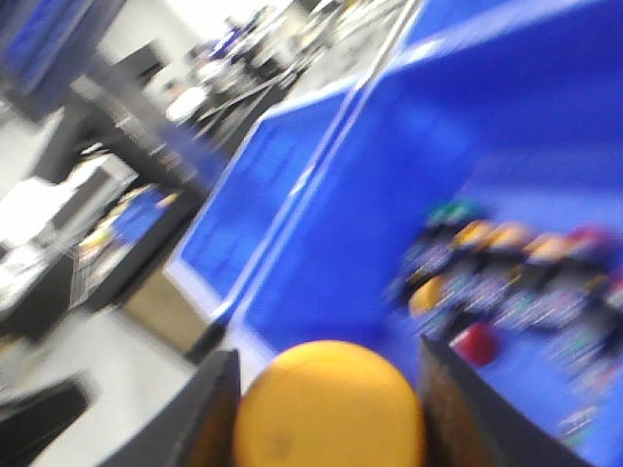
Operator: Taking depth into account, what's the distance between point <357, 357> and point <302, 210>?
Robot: about 0.487 metres
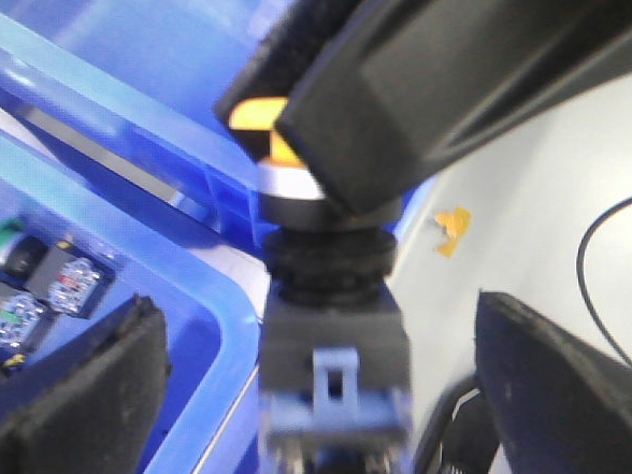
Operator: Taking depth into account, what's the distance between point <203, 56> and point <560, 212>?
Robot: about 0.915 metres
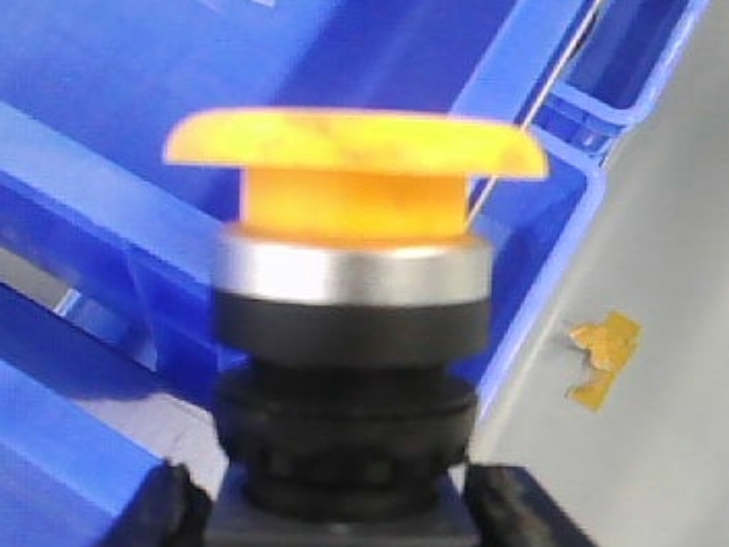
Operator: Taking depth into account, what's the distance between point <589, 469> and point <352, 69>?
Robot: about 0.715 metres
